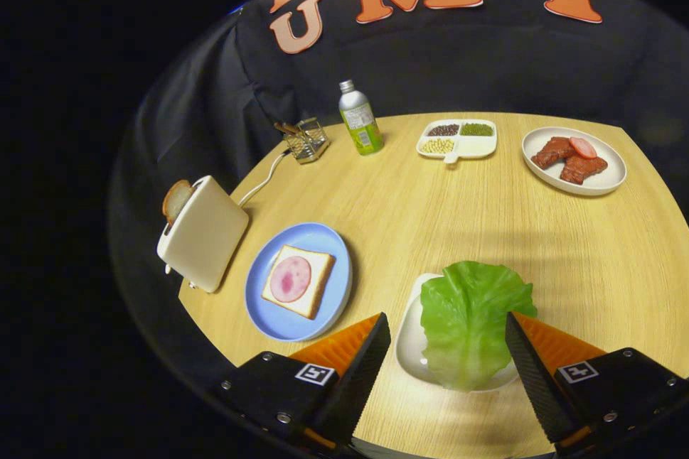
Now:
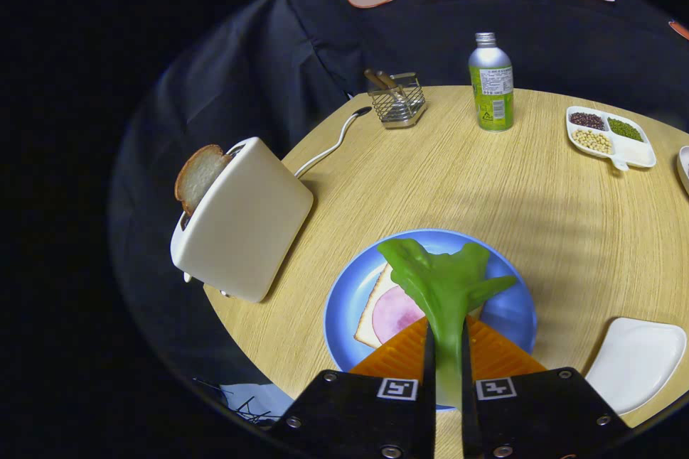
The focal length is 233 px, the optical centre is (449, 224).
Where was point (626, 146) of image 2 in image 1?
[469, 143]
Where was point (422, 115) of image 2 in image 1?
[325, 150]
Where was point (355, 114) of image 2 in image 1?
[282, 154]
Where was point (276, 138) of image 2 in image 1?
[225, 174]
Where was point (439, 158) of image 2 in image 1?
[326, 180]
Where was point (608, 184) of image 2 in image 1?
[441, 176]
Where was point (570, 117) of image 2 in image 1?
[428, 131]
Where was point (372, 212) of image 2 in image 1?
[281, 223]
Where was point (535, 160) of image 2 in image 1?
[387, 171]
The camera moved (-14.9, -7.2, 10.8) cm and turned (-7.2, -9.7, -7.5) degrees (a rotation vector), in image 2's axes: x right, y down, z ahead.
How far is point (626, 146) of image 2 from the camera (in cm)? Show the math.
In image 1: (469, 143)
Lens distortion: too large to triangulate
Depth by eye ≈ 27.0 cm
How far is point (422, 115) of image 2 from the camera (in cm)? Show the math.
In image 1: (325, 150)
Lens distortion: too large to triangulate
Depth by eye ≈ 44.2 cm
